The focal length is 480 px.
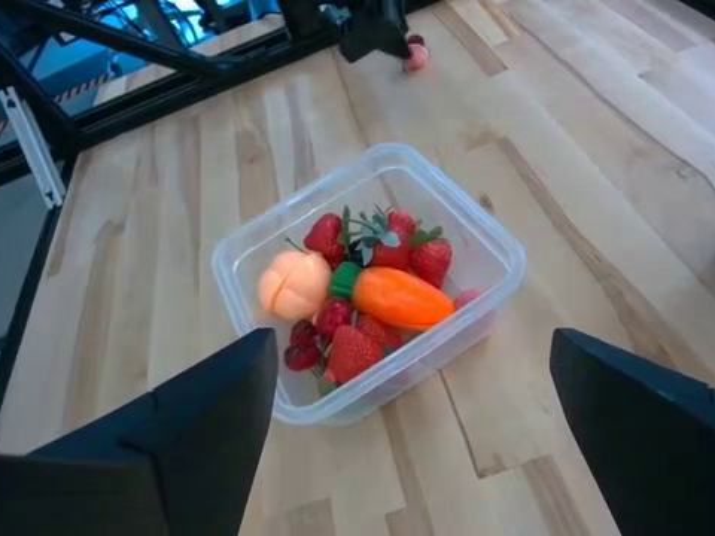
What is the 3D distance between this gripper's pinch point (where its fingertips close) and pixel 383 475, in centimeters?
20.4

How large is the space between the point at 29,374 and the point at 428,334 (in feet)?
1.232

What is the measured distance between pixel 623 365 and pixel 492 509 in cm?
20.8

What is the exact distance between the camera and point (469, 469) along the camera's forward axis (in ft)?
0.889

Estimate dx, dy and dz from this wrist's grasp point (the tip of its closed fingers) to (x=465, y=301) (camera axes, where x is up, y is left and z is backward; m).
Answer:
(-0.004, -0.056, -0.210)

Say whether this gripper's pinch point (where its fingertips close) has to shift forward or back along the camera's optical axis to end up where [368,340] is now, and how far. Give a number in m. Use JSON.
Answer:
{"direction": "forward", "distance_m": 0.180}

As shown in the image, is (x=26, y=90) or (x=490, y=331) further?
(x=26, y=90)

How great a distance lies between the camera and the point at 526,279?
33.5cm

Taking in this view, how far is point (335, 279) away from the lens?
0.342m

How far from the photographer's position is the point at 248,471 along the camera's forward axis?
8.9 centimetres

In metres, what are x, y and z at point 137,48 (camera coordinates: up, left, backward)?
(0.268, 0.267, -0.601)

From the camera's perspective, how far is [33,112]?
626 millimetres

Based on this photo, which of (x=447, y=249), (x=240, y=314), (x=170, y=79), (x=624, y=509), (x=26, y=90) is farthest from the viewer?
(x=170, y=79)

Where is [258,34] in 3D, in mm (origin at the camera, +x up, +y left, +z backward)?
(341, 144, -712)

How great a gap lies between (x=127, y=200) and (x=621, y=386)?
1.912 ft

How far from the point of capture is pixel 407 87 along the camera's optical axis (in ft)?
1.737

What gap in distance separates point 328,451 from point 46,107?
0.589 meters

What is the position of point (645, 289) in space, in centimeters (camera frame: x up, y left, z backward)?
(-1.4, -18.7, -30.2)

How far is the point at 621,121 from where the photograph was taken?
39.8 cm

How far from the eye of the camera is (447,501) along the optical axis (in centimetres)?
26.5

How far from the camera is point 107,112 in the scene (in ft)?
2.253

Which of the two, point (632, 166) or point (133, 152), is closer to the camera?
point (632, 166)

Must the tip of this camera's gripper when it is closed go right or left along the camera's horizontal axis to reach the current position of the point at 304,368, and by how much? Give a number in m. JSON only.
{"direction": "left", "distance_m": 0.051}

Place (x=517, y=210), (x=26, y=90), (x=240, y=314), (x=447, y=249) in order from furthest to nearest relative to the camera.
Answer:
(x=26, y=90)
(x=517, y=210)
(x=447, y=249)
(x=240, y=314)

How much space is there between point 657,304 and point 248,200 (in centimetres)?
37.2

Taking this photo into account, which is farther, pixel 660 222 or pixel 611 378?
pixel 660 222

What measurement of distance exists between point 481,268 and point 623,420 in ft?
0.812
